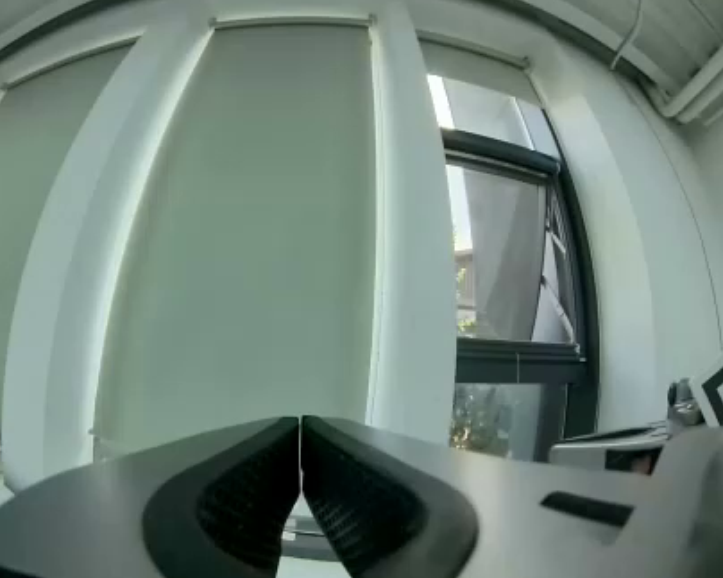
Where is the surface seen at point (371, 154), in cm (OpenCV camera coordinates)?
(4.5, -44.6, 85.7)

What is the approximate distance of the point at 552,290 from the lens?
46.17 inches

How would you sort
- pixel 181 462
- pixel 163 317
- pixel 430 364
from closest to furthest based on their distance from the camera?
pixel 181 462 < pixel 430 364 < pixel 163 317

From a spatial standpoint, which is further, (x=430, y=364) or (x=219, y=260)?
(x=219, y=260)

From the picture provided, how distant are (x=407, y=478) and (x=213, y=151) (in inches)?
39.74

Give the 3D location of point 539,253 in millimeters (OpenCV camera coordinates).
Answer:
(874, -169, 1256)

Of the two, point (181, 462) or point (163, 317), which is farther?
point (163, 317)

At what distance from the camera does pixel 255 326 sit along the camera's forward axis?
681mm

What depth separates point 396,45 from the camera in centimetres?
76.6

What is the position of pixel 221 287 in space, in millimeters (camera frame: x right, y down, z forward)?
(-388, -5, 683)

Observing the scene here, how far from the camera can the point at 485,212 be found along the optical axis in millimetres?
1324

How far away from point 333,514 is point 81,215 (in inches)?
34.98

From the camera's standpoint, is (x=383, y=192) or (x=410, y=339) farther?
(x=383, y=192)

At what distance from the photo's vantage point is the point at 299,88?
88.5 cm

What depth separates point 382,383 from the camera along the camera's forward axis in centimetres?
63.3

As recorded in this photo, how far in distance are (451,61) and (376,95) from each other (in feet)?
2.09

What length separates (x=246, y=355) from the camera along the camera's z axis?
66.2 cm

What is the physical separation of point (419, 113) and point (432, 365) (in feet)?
2.14

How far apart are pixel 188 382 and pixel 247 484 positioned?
0.73m

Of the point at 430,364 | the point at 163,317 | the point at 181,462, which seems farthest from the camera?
the point at 163,317

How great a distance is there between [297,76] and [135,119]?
648 millimetres

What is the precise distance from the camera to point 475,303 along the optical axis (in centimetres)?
125.0

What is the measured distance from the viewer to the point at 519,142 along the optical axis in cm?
130.0
